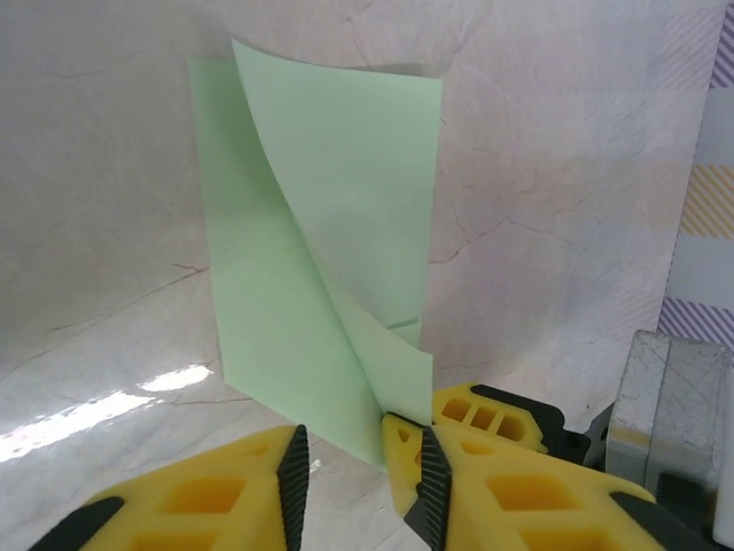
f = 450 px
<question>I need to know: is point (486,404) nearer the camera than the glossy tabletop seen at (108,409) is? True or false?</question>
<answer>False.</answer>
